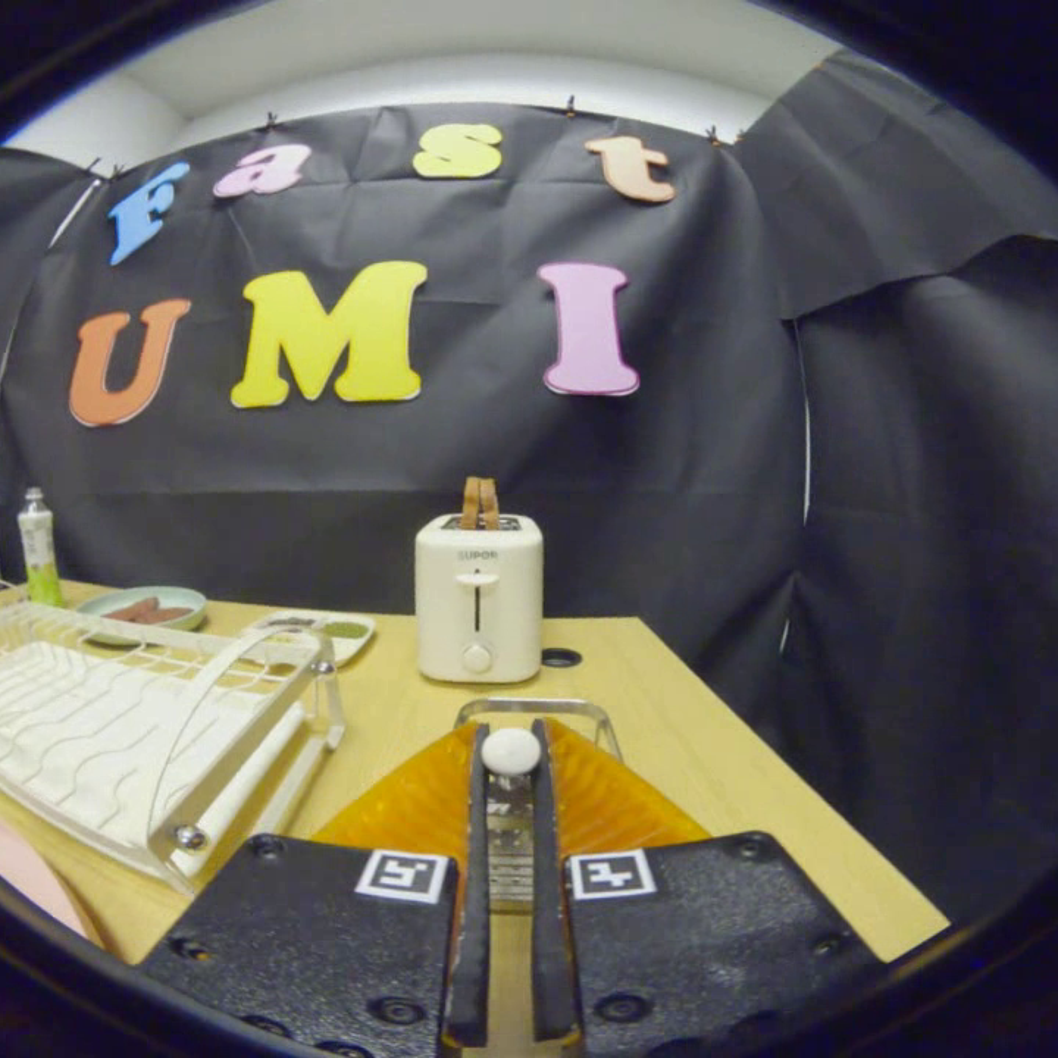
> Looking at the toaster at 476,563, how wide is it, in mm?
115 millimeters
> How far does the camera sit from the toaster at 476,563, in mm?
415 millimeters
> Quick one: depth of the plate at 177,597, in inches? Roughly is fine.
25 inches
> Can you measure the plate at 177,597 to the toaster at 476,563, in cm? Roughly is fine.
56 centimeters
